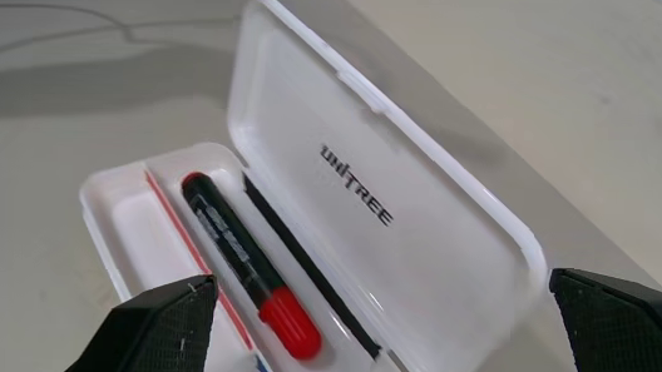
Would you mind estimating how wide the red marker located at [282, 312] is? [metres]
0.017 m
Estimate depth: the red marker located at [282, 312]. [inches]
8.7 in
